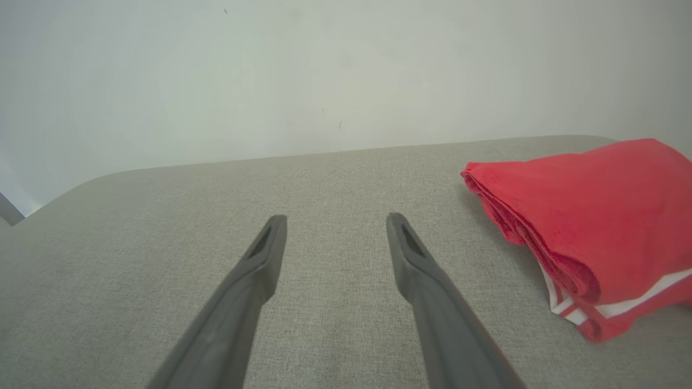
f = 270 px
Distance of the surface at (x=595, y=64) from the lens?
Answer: 46.4 cm
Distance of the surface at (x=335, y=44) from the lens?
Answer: 50.3 cm
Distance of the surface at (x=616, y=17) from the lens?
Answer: 41.8 cm
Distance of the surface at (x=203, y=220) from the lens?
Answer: 32.4 cm
